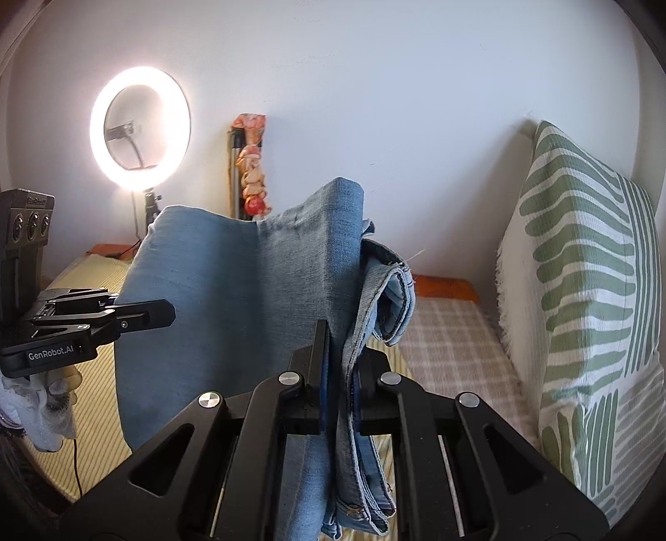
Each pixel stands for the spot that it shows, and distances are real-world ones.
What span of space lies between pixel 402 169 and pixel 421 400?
450 mm

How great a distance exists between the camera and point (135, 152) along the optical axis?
373 millimetres

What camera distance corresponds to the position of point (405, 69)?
34.2 centimetres

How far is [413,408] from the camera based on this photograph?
64 millimetres

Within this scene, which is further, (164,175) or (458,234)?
(458,234)

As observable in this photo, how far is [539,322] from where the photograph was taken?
13.30 inches

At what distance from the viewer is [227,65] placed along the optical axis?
347mm

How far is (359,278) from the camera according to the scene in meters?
0.13

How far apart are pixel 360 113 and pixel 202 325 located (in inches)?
16.16

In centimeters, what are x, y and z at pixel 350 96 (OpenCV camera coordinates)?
(2.7, -29.0, 38.0)

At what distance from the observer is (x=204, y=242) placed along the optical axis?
19.6 cm

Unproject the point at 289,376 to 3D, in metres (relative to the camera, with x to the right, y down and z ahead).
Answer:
(-0.015, 0.039, 0.081)

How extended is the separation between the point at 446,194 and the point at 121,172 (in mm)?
675

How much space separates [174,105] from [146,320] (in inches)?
15.18

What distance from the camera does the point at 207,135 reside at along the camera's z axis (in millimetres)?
429

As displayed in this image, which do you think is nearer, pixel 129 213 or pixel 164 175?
pixel 164 175

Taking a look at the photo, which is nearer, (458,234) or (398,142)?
(398,142)

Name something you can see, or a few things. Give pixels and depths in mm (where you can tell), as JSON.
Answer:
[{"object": "checked blanket", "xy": [450, 350], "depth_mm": 390}, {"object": "lit ring light", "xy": [140, 125]}, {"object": "denim", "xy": [233, 300], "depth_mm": 180}]
